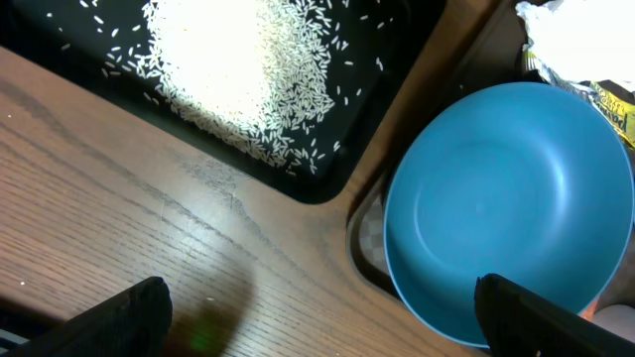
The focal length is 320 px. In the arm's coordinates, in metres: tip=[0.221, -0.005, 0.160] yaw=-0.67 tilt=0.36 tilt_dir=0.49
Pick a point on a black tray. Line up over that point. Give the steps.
Black tray: pixel (32, 36)
Where the gripper would land: (288, 198)
Offset right in the picture ≈ -0.176 m
Offset up in the picture ≈ 0.114 m
Picture right, in the arm's axes = (cos(yaw), sin(yaw)) = (cos(-0.67), sin(-0.67)) = (0.784, -0.621)
Picture up, in the arm's axes = (-sin(yaw), cos(yaw)) = (0.621, 0.784)
Move = offset right × picture right + offset up × picture up = -0.176 × (0.784, -0.621) + 0.114 × (0.621, 0.784) = (-0.067, 0.199) m
Goal = tip + move = (0.221, -0.005) + (-0.067, 0.199) = (0.154, 0.194) m
Length of the move = √((-0.067)² + 0.199²) = 0.210 m
Lined up already (within 0.02 m)? 0.210 ≥ 0.02, so no
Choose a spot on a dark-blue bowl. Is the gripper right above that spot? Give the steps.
Dark-blue bowl: pixel (510, 203)
Where the gripper would land: (288, 198)
Offset right in the picture ≈ 0.197 m
Offset up in the picture ≈ -0.011 m
Picture right, in the arm's axes = (cos(yaw), sin(yaw)) = (cos(-0.67), sin(-0.67)) = (0.784, -0.621)
Picture up, in the arm's axes = (-sin(yaw), cos(yaw)) = (0.621, 0.784)
Move = offset right × picture right + offset up × picture up = 0.197 × (0.784, -0.621) + (-0.011) × (0.621, 0.784) = (0.148, -0.131) m
Goal = tip + move = (0.221, -0.005) + (0.148, -0.131) = (0.369, -0.136) m
Length of the move = √(0.148² + (-0.131)²) = 0.198 m
Lined up (within 0.02 m)? 0.198 ≥ 0.02, so no
